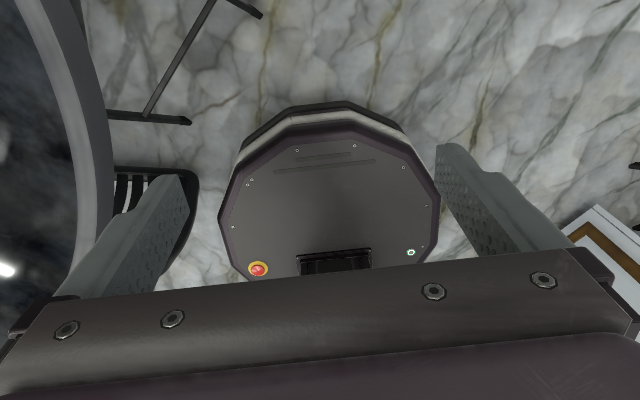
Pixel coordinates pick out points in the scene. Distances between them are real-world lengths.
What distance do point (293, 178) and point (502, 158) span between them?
0.65 m

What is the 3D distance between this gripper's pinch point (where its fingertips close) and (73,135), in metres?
0.16

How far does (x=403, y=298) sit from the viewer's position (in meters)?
0.07

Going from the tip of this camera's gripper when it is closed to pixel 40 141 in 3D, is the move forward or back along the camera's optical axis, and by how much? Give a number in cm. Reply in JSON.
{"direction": "forward", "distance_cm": 6.1}

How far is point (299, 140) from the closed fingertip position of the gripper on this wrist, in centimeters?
58.1

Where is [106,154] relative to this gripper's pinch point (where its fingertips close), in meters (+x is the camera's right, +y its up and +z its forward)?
(-0.138, 0.021, 0.084)

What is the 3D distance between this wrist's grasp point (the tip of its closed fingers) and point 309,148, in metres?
0.59

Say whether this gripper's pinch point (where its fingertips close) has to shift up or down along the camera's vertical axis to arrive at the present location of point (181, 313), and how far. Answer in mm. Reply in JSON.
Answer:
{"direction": "down", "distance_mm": 31}

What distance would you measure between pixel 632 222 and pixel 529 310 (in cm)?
151.1

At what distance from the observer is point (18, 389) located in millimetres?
64

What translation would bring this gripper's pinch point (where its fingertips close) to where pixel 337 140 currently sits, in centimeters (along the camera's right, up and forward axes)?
(4.0, 10.9, 57.2)

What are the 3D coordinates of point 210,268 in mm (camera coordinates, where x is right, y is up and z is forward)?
(-365, -229, 1234)

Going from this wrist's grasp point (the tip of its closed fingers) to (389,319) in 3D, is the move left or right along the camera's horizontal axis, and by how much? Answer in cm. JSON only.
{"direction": "right", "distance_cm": 1.7}

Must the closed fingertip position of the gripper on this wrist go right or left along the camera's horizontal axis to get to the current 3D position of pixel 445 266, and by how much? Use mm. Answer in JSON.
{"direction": "right", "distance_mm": 31}

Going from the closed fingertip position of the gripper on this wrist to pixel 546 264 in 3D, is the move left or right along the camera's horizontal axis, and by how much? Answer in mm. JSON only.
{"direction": "right", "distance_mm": 50}

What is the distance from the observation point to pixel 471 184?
0.13 m

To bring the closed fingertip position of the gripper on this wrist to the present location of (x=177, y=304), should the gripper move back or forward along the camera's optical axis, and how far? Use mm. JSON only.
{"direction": "back", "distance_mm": 89}

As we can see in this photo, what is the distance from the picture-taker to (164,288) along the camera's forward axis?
127.2 centimetres

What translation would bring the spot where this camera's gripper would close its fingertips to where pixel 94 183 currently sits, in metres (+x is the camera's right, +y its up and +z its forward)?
(-0.142, 0.001, 0.077)

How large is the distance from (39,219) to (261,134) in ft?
2.17
